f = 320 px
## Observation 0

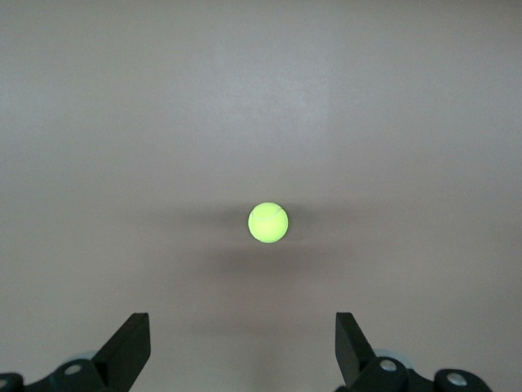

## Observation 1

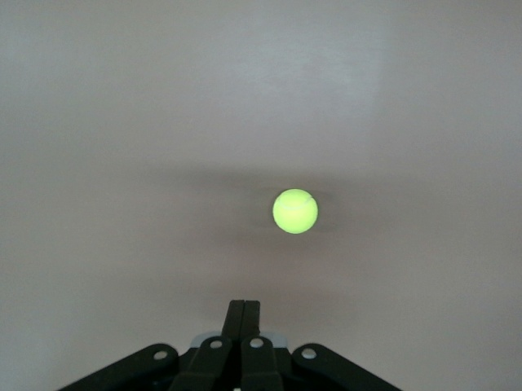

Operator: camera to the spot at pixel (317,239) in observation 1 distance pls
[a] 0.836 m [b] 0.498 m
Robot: b
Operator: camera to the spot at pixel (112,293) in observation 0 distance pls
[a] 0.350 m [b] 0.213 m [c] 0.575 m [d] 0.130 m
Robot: c
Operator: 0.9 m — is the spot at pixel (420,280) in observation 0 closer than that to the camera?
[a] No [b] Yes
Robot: b
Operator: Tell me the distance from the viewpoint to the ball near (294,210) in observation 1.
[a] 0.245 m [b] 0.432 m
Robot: b
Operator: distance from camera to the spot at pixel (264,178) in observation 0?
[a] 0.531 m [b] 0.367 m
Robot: a
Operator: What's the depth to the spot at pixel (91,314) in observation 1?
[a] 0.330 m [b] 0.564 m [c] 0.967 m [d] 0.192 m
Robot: b
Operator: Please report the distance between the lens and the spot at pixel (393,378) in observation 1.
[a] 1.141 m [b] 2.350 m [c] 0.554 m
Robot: c
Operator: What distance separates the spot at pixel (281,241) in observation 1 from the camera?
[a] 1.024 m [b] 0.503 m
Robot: b
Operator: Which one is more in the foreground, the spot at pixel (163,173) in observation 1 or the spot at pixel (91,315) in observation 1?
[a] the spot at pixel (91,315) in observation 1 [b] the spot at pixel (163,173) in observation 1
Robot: b
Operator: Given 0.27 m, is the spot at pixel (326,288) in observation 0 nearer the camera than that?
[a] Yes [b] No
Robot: b
